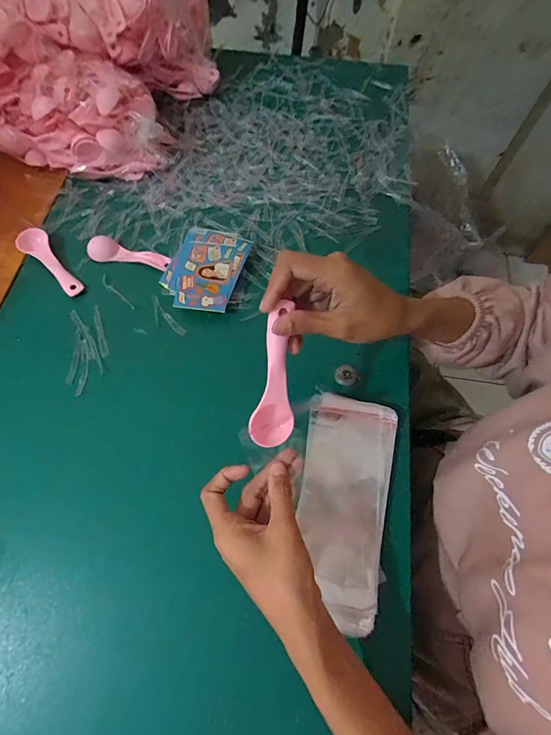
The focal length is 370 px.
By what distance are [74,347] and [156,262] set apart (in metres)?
0.14

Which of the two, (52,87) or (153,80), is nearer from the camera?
(52,87)

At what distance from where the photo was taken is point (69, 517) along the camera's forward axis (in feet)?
1.33

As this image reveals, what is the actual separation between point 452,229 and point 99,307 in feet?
1.59

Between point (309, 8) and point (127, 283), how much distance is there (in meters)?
0.93

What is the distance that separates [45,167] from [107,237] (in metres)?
0.15

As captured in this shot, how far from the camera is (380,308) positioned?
0.27 m

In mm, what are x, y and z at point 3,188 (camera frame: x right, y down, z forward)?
(-367, -241, 496)

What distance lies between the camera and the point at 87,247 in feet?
1.53

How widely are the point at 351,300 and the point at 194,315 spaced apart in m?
0.22

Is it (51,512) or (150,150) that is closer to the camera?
(51,512)

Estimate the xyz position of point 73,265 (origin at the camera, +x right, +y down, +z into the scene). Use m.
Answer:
(-0.250, -0.127, 0.455)

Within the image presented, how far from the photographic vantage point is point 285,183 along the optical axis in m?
0.52

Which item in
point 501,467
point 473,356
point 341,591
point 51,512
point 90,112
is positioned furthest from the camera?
point 90,112

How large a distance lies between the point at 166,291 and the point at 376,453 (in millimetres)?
299

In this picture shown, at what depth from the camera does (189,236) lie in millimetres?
459

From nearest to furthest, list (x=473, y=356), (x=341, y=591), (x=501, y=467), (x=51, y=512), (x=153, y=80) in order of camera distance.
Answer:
(x=501, y=467) → (x=341, y=591) → (x=473, y=356) → (x=51, y=512) → (x=153, y=80)

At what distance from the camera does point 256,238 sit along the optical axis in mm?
478

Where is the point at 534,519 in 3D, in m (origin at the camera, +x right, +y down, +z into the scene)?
(0.181, 0.106, 0.257)

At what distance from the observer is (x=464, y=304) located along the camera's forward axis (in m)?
0.33

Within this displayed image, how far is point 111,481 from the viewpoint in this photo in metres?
0.44

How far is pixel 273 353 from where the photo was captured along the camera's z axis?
27.7cm
